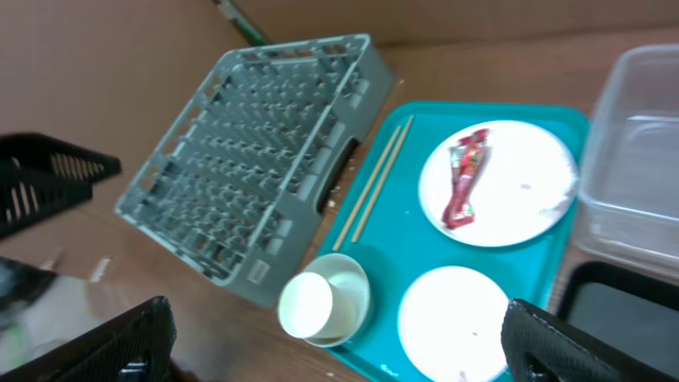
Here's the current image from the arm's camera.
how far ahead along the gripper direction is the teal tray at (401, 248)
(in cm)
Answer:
Approximately 33.3cm
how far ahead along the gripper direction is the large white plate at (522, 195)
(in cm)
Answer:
Approximately 31.6cm
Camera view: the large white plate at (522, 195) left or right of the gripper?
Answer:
Right
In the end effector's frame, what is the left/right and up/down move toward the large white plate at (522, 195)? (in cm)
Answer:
Right: 23.0cm / down: 11.4cm
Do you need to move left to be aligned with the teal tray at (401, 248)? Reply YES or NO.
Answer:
NO
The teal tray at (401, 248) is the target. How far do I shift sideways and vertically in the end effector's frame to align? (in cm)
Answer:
Right: 8.9cm / down: 20.4cm
